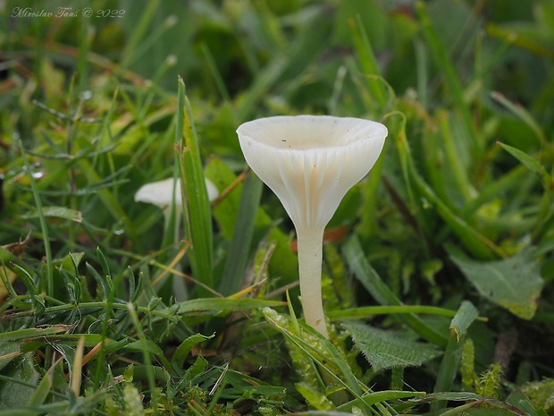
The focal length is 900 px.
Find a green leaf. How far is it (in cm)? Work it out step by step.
Pixel: (195, 194)
Edges: (180, 80), (207, 294)
Apparent size = √((207 - 180)² + (294 - 80)²) = 216 px
Actual size ≈ 4.3 cm
Distance = focal length · actual size / apparent size = 900 · 4.3 / 216 = 17.9 cm
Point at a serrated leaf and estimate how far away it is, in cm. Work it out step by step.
Pixel: (390, 347)
Edges: (344, 326), (437, 356)
Apparent size = √((437 - 344)² + (356 - 326)²) = 98 px
Actual size ≈ 1.9 cm
Distance = focal length · actual size / apparent size = 900 · 1.9 / 98 = 17.4 cm
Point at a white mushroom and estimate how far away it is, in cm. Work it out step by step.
Pixel: (312, 180)
Edges: (310, 115), (315, 328)
Apparent size = √((315 - 310)² + (328 - 115)²) = 213 px
Actual size ≈ 3.7 cm
Distance = focal length · actual size / apparent size = 900 · 3.7 / 213 = 15.6 cm
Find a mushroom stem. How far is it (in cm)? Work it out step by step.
Pixel: (312, 277)
Edges: (307, 229), (321, 334)
Apparent size = √((321 - 307)² + (334 - 229)²) = 106 px
Actual size ≈ 1.9 cm
Distance = focal length · actual size / apparent size = 900 · 1.9 / 106 = 16.1 cm
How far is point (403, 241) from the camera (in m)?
0.217
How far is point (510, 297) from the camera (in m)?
0.188
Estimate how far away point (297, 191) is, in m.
0.156
